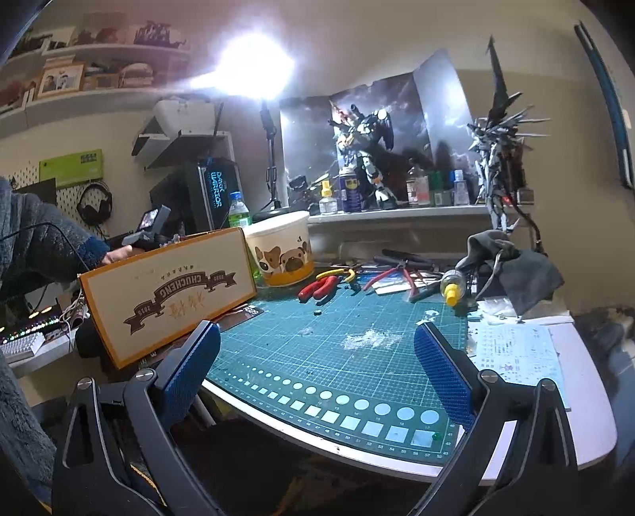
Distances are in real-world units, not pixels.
<question>How far does the spot at x=347, y=245 sit from the spot at x=205, y=265? Roughly is fine.</question>
<answer>15 inches</answer>
<question>Find a small yellow-capped bottle. Give the pixel, then the depth in inches.</question>
<answer>x=452, y=286, 13 inches</answer>
